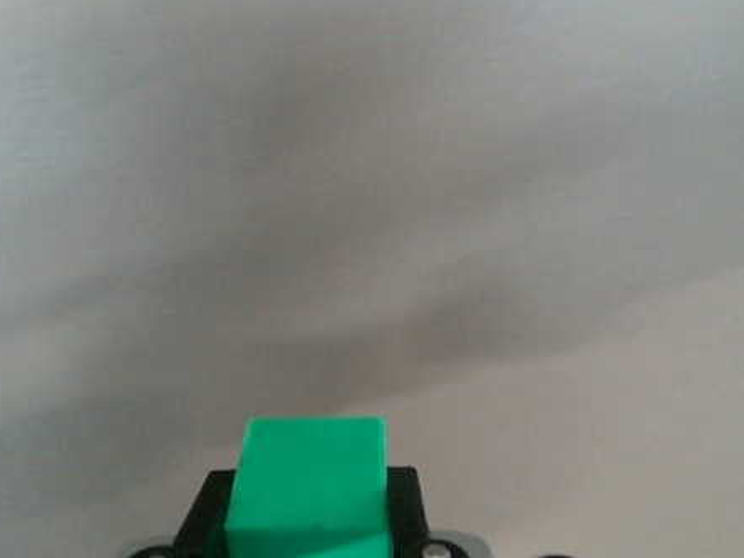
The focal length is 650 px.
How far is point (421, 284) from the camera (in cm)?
21.9
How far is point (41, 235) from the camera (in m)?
0.216
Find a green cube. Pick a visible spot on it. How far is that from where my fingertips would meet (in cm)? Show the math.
Where the fingertips would meet: at (311, 501), depth ≈ 16.4 cm
Green cube: at (312, 516), depth ≈ 13.9 cm
Ahead = object depth - fingertip depth = 13.9 - 16.4 = -2.5 cm
Right of the fingertips ≈ 0.2 cm
Down from the fingertips ≈ -0.6 cm
Distance = √(ahead² + right² + down²) = √((-2.5)² + 0.2² + (-0.6)²) = 2.6 cm
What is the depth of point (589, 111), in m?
0.192
